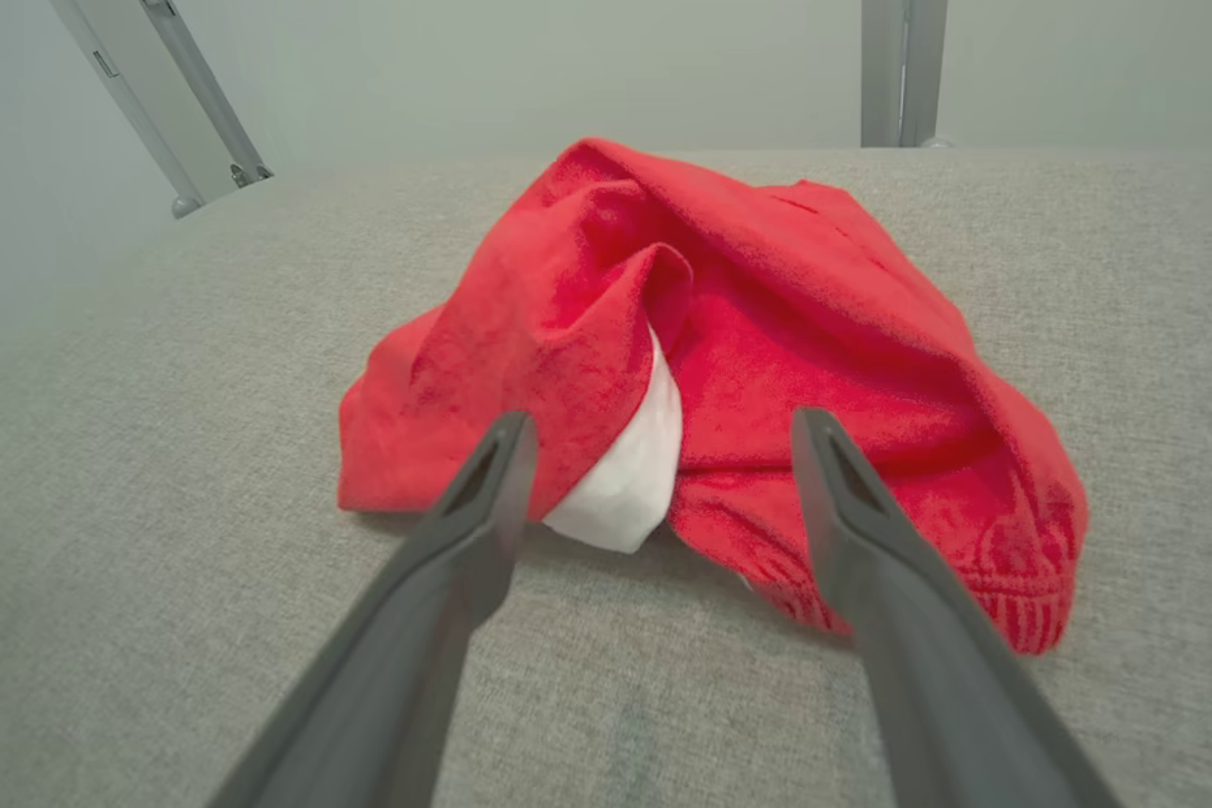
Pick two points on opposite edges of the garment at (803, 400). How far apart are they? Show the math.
Physical span ~ 15.5 cm
Edge pixels: (435, 308), (1073, 469)
Apparent span = sqrt((1073 - 435)**2 + (469 - 308)**2) = 658 px
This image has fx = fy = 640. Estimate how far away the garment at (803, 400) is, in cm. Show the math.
Depth = focal length * physical span / apparent span = 640 * 15.5 / 658 = 15.1 cm
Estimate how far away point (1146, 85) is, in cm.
52.6
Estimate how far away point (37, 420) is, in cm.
31.2
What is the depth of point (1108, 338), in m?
0.200
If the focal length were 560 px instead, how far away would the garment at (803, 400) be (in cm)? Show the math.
Depth = focal length * physical span / apparent span = 560 * 15.5 / 658 = 13.2 cm
